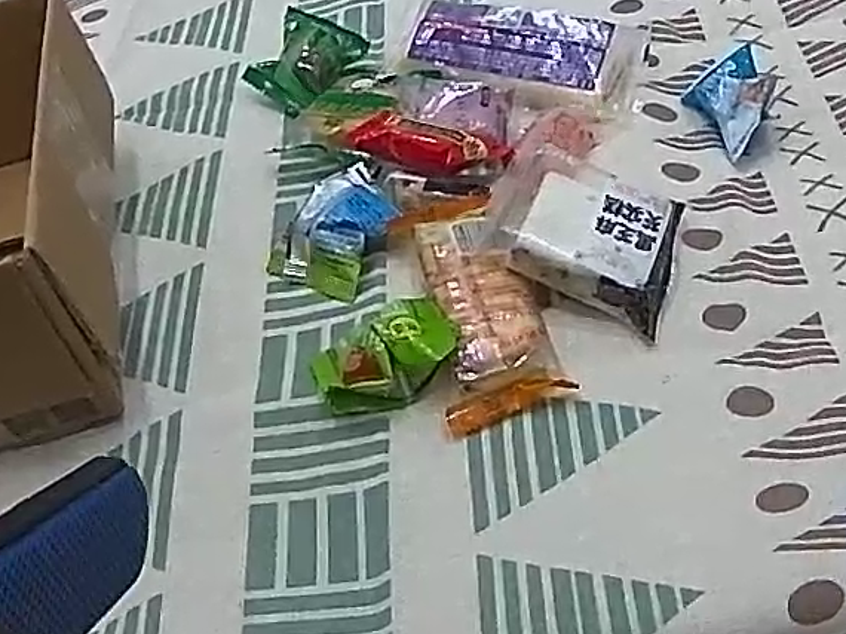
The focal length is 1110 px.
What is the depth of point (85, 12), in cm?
67.5
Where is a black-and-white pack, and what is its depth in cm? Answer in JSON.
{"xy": [600, 247], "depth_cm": 43.2}
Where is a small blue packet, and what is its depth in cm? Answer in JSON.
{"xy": [726, 98], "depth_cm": 50.7}
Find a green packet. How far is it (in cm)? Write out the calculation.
Location: (385, 360)
Edge pixels: (321, 404), (448, 321)
Size in the image = sqrt((448 - 321)^2 + (404 - 321)^2) = 152 px
Physical size: about 5.8 cm
Distance = focal length * physical size / size in the image = 1110 * 5.8 / 152 = 42.4 cm
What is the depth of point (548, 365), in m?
0.412
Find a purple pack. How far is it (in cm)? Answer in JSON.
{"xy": [521, 48], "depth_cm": 55.2}
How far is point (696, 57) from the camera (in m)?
0.571
